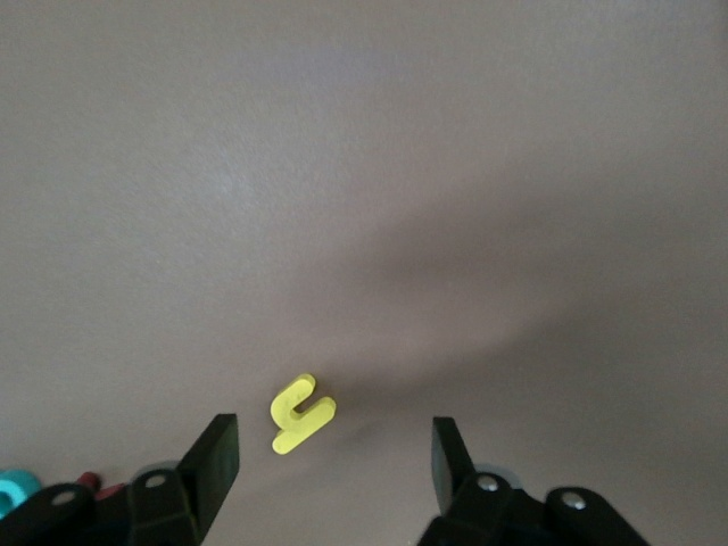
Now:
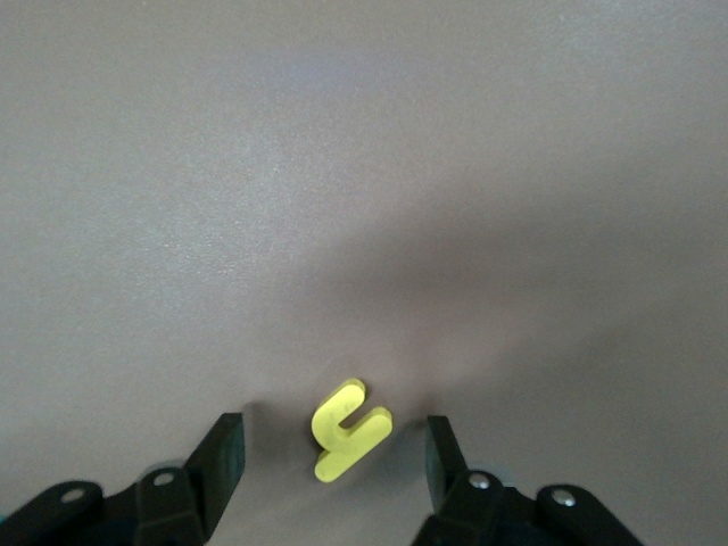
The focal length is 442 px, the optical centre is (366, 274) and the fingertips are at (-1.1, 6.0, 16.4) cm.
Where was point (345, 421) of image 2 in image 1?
[298, 407]
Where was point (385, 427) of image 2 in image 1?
[328, 413]
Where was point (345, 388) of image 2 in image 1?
[298, 381]
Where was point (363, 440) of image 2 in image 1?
[311, 423]
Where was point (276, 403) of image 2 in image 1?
[244, 390]
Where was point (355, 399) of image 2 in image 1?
[305, 391]
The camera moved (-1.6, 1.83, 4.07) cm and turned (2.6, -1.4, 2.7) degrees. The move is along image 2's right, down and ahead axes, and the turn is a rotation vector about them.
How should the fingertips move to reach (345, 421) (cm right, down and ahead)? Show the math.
Same point in image 1: (298, 407)
Lens distortion: small
Corrected for the turn = (298, 407) rotated by (-2.6, 1.4, -2.7) degrees = (315, 432)
Disparity in x = 315 - 345 = -30 px
Pixels from centre = 315 - 366 = -51 px
Depth = (focal length · move right - pixels from centre · move ahead) / disparity = (442 · (-1.6) - (-51) · 4.07) / (-30) = (-707.2 - (-207.57)) / (-30) = -499.63 / (-30) = 16.7 cm
Right of the camera = (x - centre x) · depth / focal length = (345 - 366) · 16.7 / 442 = -0.8 cm
Down from the camera = (y - centre y) · depth / focal length = (421 - 274) · 16.7 / 442 = 5.6 cm
Offset = (right, down, depth) - fingertips = (-0.8, 5.6, 16.7) - (-1.1, 6.0, 16.4) = (0.3, -0.4, 0.3) cm
Between the fingers? yes
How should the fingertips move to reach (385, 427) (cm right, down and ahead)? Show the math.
Same point in image 1: (328, 413)
Lens distortion: small
Corrected for the turn = (328, 413) rotated by (-2.6, 1.4, -2.7) degrees = (346, 437)
Disparity in x = 346 - 385 = -39 px
Pixels from centre = 346 - 366 = -20 px
Depth = (focal length · move right - pixels from centre · move ahead) / disparity = (442 · (-1.6) - (-20) · 4.07) / (-39) = (-707.2 - (-81.4)) / (-39) = -625.8 / (-39) = 16.0 cm
Right of the camera = (x - centre x) · depth / focal length = (385 - 366) · 16.0 / 442 = 0.7 cm
Down from the camera = (y - centre y) · depth / focal length = (427 - 274) · 16.0 / 442 = 5.5 cm
Offset = (right, down, depth) - fingertips = (0.7, 5.5, 16.0) - (-1.1, 6.0, 16.4) = (1.8, -0.5, -0.4) cm
Between the fingers? yes
